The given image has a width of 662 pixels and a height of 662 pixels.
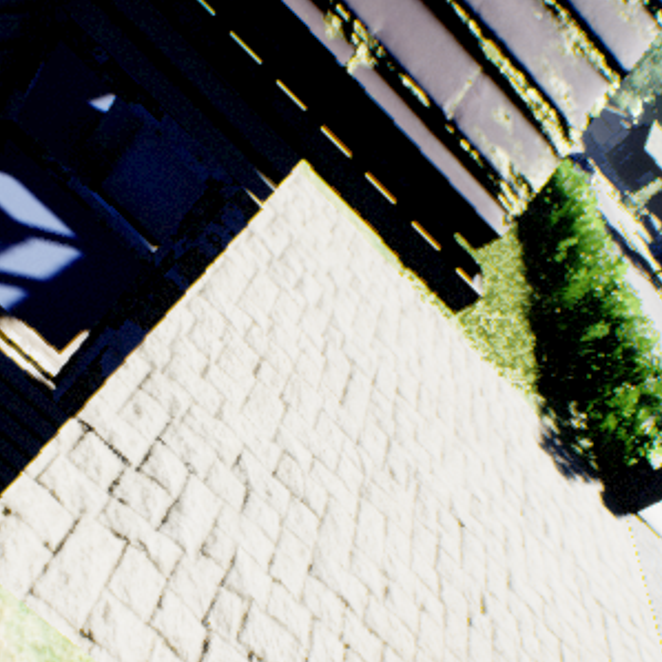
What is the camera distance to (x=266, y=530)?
19.3ft

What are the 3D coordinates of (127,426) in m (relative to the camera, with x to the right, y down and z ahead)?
(-1.63, 0.76, 5.45)

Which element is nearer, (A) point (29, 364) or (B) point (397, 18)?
(B) point (397, 18)

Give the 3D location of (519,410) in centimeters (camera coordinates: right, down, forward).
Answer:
(323, 152, 1328)

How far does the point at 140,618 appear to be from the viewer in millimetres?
4307

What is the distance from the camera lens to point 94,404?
533 cm

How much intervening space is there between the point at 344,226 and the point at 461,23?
10112 millimetres

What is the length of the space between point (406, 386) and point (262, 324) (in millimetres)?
2802

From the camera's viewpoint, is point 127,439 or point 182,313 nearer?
point 127,439

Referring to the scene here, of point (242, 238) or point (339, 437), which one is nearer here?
point (339, 437)

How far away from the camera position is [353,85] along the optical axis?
2.36 metres

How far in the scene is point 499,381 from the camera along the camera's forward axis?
532 inches

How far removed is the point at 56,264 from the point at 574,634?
7641mm

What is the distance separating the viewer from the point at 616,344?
16385mm

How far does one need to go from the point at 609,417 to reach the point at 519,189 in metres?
12.6

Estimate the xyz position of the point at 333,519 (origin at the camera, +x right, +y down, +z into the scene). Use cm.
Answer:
(1, 184, 676)

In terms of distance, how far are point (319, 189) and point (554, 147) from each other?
1054 cm

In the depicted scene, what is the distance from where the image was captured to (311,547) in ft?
20.3

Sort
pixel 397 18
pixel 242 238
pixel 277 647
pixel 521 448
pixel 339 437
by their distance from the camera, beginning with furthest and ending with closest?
1. pixel 521 448
2. pixel 242 238
3. pixel 339 437
4. pixel 277 647
5. pixel 397 18

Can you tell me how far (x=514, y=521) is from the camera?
9.98 m

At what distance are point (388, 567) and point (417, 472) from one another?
6.46 feet

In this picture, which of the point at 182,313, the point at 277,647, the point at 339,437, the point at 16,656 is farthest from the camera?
the point at 339,437

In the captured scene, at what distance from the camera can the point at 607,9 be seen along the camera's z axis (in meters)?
2.86
